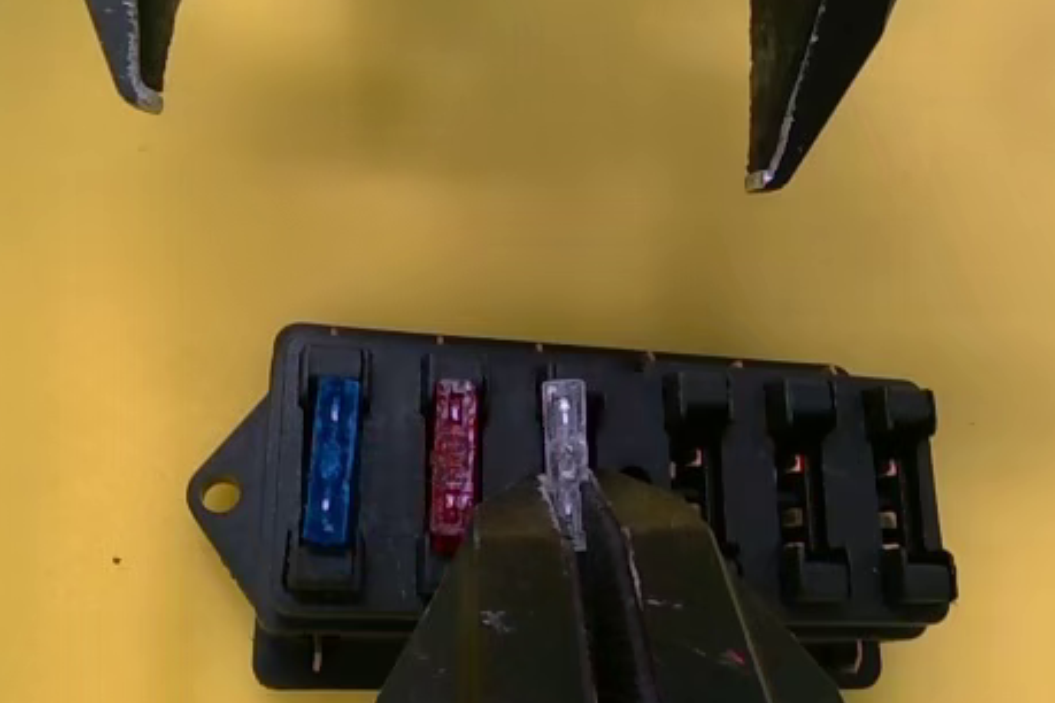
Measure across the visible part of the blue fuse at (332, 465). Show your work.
Real size ≈ 2.1 cm
Edges: (325, 548), (341, 376)
Apparent size = √((341 − 325)² + (548 − 376)²) = 173 px
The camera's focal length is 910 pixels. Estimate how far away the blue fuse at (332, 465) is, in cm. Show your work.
Depth = focal length × real size / apparent size = 910 × 2.1 / 173 = 11.0 cm
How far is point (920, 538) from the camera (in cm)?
12.4
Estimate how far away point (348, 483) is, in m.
0.11
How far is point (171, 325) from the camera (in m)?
0.13
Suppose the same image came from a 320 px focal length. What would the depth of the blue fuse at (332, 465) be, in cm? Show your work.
Depth = focal length × real size / apparent size = 320 × 2.1 / 173 = 3.9 cm
